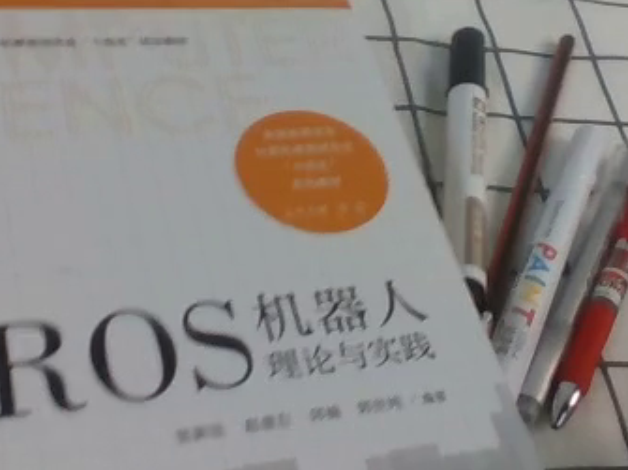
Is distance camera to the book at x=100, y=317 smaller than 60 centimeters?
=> Yes.
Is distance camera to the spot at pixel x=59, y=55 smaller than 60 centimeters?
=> Yes.
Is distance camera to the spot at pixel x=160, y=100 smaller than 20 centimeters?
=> No.
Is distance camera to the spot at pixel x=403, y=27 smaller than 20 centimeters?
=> No.
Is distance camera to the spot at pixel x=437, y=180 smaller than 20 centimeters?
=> No.
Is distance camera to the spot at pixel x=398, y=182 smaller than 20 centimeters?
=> No.
